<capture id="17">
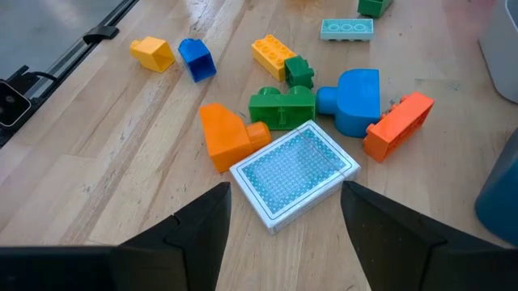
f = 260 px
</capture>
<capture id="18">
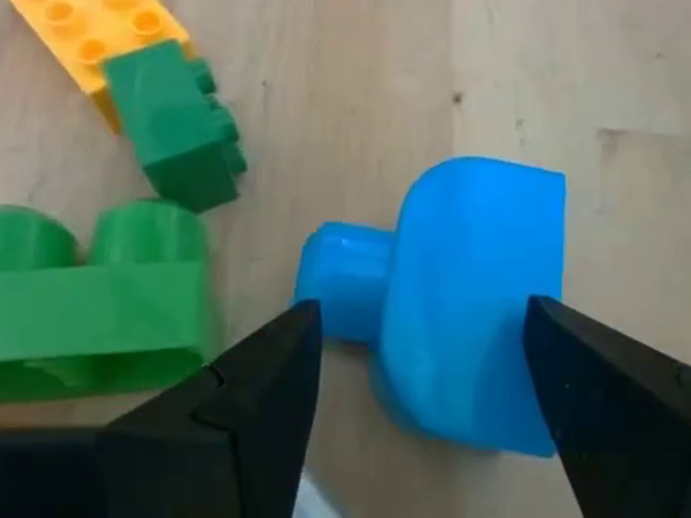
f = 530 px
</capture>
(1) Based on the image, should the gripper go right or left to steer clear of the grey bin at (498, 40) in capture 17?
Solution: left
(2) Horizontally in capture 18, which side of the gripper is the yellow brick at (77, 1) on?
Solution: left
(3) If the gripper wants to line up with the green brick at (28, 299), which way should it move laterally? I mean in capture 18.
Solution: left
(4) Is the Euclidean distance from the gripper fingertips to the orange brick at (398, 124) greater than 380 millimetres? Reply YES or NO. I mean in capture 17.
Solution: NO
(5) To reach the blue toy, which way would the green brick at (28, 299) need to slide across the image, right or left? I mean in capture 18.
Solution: right
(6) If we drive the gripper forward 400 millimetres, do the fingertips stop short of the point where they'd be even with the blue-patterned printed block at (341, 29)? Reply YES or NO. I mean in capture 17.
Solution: NO
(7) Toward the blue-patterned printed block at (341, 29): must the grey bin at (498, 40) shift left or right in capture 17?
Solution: left
